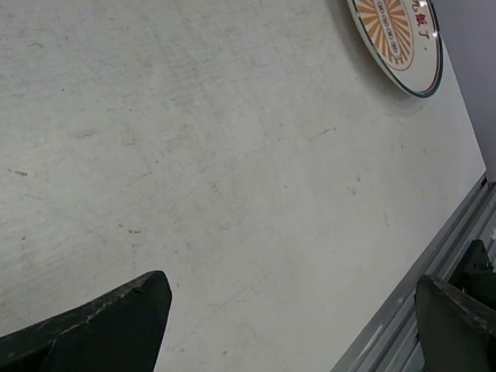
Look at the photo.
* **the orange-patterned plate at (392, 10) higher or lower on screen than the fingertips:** higher
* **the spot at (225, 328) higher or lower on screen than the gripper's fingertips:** lower
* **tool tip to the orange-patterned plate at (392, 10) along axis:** 16.7 inches
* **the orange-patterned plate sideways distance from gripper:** right by 3.8 inches
